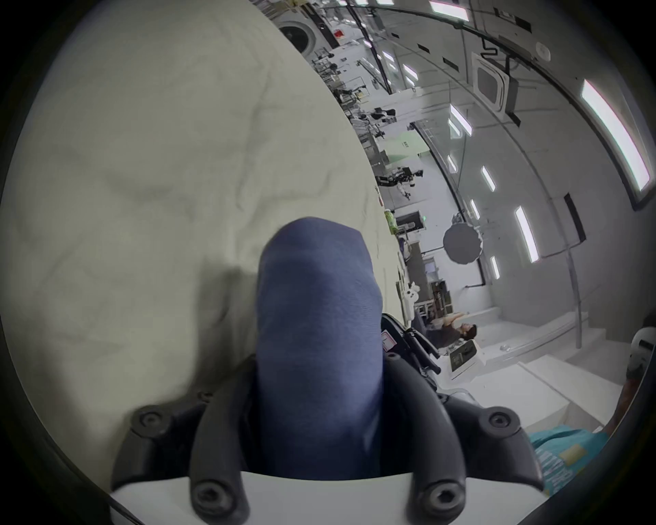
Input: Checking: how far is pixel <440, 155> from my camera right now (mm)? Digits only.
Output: 8335
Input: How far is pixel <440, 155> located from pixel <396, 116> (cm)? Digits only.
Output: 460.5
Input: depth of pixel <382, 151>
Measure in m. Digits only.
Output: 4.575
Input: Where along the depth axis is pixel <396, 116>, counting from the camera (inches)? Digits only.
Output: 215.5
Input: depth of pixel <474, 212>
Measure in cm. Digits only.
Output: 739.2
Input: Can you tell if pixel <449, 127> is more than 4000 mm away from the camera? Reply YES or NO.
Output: YES.
